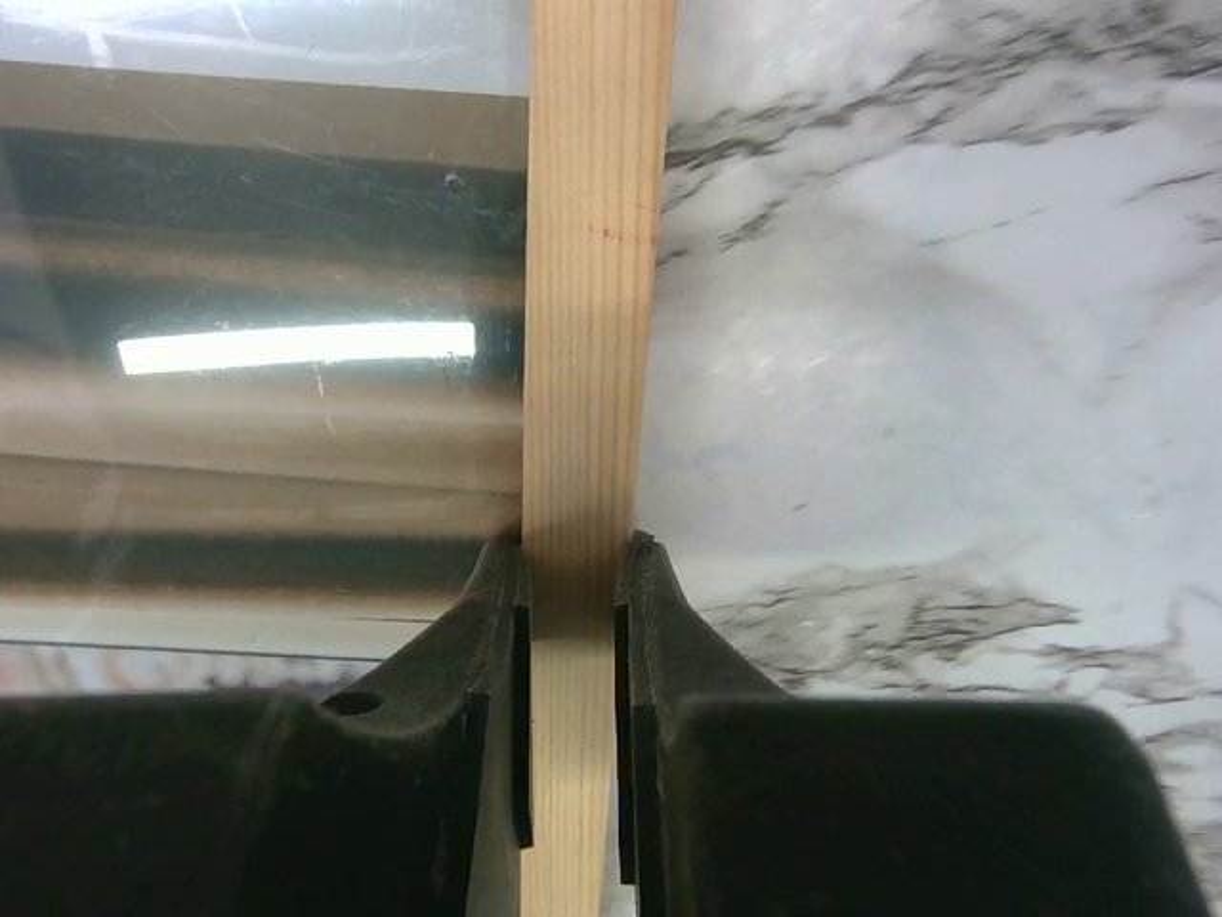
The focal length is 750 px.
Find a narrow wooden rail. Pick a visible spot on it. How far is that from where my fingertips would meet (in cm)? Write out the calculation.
Where the fingertips would meet: pixel (585, 562), depth ≈ 14.9 cm
Narrow wooden rail: pixel (596, 232), depth ≈ 12.5 cm
Forward = object depth − fingertip depth = 12.5 − 14.9 = -2.4 cm
Right of the fingertips ≈ 0.3 cm
Down from the fingertips ≈ -5.8 cm
Distance = √(forward² + right² + down²) = √((-2.4)² + 0.3² + (-5.8)²) = 6.3 cm
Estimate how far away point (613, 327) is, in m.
0.132
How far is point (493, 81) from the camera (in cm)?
12.5
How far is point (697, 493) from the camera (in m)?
0.158
